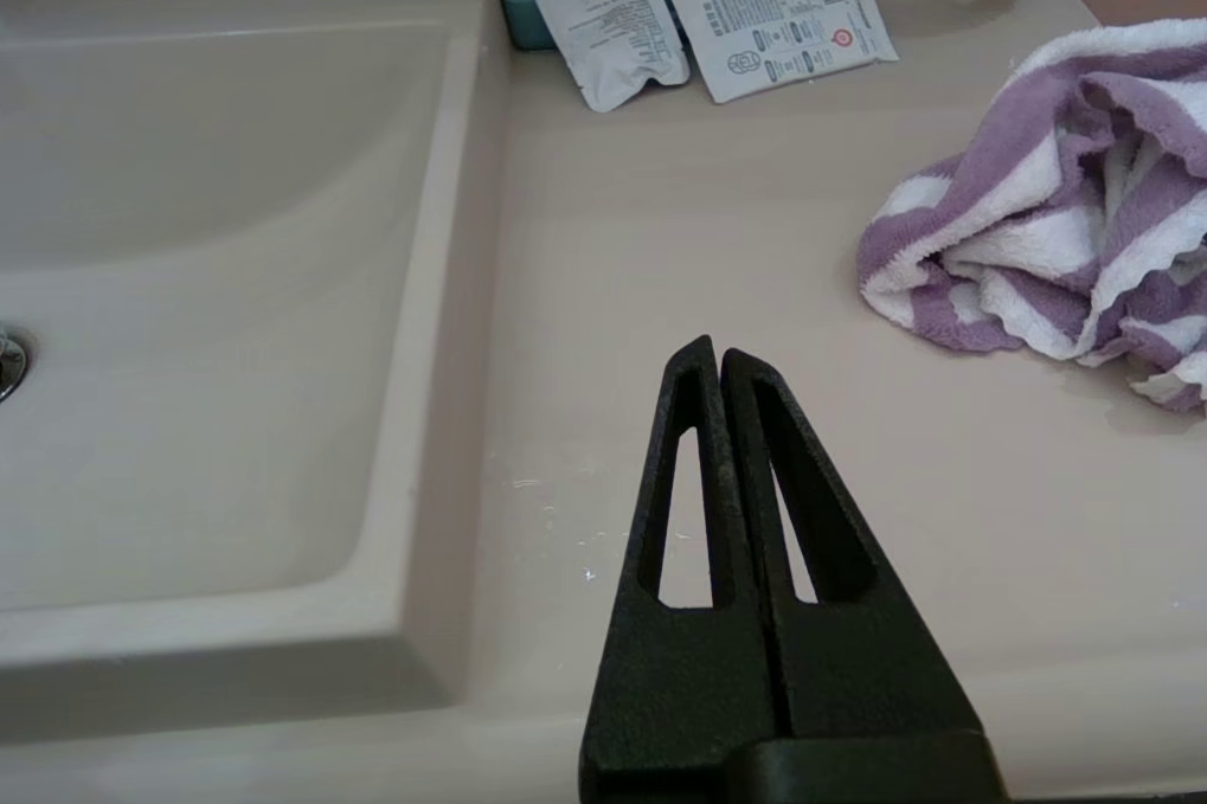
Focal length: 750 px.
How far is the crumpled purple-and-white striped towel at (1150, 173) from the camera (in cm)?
27.8
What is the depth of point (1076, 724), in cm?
22.2
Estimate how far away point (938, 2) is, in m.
0.457
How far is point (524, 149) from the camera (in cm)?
38.9
